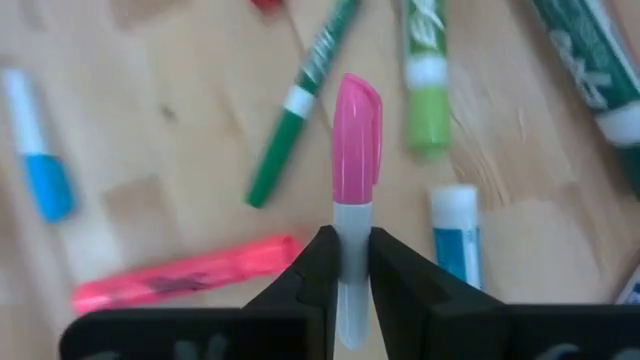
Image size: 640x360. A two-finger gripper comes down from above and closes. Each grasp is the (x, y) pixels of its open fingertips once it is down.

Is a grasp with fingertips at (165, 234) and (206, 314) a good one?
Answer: Yes

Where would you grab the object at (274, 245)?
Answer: [[177, 237], [196, 312]]

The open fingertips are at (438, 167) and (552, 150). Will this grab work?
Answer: No

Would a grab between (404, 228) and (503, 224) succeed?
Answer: Yes

